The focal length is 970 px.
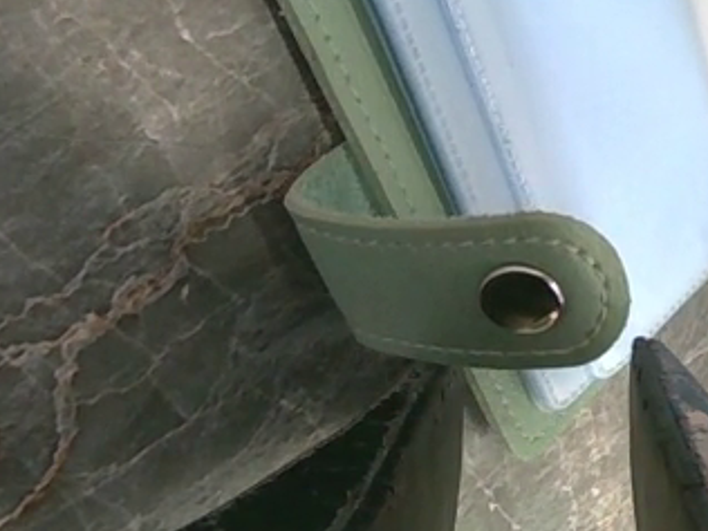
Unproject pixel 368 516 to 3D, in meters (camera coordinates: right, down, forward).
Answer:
(0.002, 0.021, 0.084)

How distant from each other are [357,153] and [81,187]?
3.4 cm

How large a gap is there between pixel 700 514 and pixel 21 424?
3.18 inches

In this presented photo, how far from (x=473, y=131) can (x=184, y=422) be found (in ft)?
0.18

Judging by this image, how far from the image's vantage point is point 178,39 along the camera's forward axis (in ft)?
0.39

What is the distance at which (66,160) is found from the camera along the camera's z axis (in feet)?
0.38

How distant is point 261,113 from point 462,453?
0.202ft

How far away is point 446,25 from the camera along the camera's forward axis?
12.6cm

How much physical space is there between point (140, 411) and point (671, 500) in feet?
0.23

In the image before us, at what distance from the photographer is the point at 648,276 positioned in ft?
0.51

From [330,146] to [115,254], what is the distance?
30 millimetres

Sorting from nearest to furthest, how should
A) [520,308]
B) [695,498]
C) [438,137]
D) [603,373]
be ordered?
[695,498]
[520,308]
[438,137]
[603,373]

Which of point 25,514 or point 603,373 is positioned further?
point 603,373

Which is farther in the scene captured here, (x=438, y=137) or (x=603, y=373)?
(x=603, y=373)

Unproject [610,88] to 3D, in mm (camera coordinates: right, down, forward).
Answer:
(38, -26, 140)

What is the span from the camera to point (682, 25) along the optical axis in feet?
0.47

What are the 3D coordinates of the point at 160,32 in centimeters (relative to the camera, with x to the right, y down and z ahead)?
(-2.2, -2.7, 11.8)

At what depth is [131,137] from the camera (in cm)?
12.0

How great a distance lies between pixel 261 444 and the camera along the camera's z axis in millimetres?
141

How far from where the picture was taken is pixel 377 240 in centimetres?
11.2

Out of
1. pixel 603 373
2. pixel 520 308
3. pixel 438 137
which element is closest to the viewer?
pixel 520 308

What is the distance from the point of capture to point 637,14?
0.14 m

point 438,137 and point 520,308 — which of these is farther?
point 438,137
